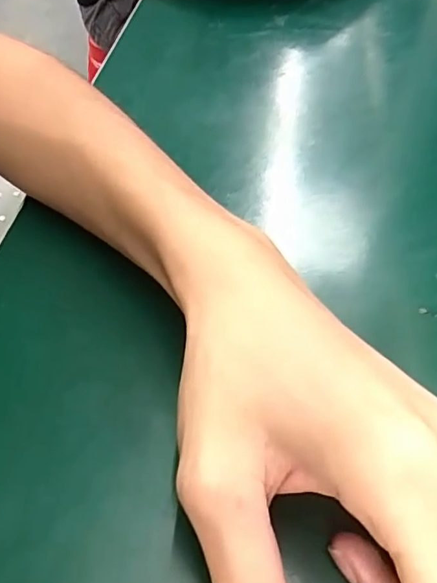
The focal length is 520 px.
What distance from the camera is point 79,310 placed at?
0.827ft

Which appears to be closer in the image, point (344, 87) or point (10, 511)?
point (10, 511)

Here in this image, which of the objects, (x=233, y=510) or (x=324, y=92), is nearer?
(x=233, y=510)

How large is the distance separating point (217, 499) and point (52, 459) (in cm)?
8.9

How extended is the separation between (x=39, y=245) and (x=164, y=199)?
9.8 centimetres

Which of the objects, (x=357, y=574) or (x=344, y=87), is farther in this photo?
(x=344, y=87)

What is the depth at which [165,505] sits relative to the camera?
19.4 centimetres

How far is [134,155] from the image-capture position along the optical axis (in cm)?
24.0

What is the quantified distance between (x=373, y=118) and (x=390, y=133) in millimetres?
37

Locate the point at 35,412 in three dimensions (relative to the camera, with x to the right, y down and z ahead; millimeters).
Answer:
(-79, 51, 224)

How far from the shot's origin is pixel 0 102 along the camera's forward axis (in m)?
0.275

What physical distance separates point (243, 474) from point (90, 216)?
0.150 meters

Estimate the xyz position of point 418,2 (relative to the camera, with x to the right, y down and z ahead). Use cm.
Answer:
(20.3, -29.3, 50.6)

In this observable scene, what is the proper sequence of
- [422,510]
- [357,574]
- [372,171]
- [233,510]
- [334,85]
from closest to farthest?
[422,510]
[233,510]
[357,574]
[334,85]
[372,171]

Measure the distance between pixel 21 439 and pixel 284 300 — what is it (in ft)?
0.411

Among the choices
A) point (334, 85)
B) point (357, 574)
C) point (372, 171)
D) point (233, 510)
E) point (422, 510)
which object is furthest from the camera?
point (372, 171)

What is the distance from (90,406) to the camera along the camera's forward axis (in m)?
0.222

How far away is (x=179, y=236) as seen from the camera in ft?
0.668

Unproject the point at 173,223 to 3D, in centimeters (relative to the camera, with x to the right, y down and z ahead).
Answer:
(-1.8, -2.8, 20.7)

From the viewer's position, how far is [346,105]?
610mm

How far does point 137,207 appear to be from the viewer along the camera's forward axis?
21.7 cm

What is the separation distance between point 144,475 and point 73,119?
17.7cm

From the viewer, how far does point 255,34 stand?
1.410 ft
